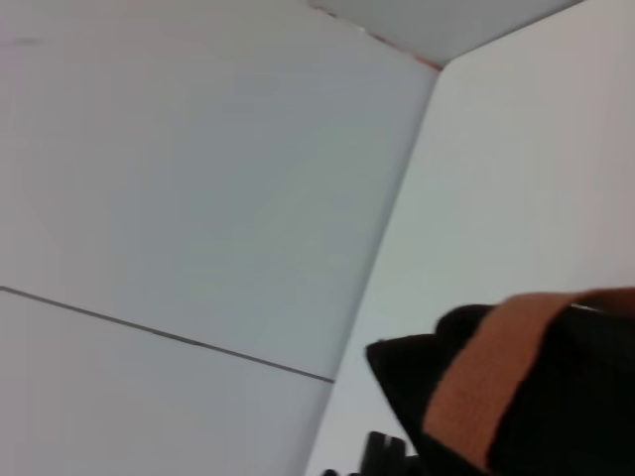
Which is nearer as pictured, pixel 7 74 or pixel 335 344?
pixel 7 74

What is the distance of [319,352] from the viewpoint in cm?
66.6

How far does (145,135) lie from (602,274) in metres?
0.432

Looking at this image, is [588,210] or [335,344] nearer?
[588,210]

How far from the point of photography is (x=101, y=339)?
23.44 inches

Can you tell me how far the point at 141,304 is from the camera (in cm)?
60.5

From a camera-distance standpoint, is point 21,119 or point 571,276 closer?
point 571,276

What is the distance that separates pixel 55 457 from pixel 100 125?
32.6cm

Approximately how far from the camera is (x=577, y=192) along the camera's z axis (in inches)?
16.30

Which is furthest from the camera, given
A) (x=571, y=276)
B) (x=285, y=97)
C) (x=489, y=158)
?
(x=285, y=97)

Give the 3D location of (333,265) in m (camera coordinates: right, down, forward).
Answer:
(0.011, 0.028, 0.667)

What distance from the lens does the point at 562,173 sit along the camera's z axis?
0.437 m

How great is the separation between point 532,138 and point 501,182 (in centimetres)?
4.3

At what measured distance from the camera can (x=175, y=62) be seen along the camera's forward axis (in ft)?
1.972

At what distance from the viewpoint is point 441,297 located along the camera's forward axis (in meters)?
0.525

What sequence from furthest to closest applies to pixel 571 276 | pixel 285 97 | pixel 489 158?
pixel 285 97 > pixel 489 158 > pixel 571 276

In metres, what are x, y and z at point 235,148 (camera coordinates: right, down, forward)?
(-0.092, -0.096, 0.625)

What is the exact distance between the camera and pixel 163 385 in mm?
616

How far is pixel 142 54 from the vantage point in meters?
0.591

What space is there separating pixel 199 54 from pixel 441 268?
321 millimetres

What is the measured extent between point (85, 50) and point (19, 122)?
0.092 m

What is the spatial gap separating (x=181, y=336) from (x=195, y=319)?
0.022 metres

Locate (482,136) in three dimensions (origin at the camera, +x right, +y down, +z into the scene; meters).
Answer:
(0.146, -0.095, 0.555)
